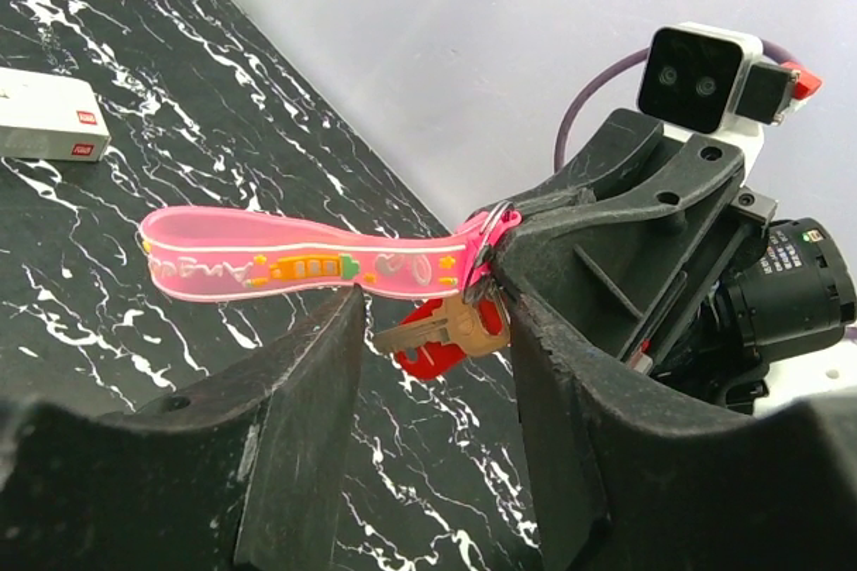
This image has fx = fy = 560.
gripper approach offset of the white box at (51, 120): 21.9 centimeters
the white box left-right offset from the jaws: 26.7 centimeters left
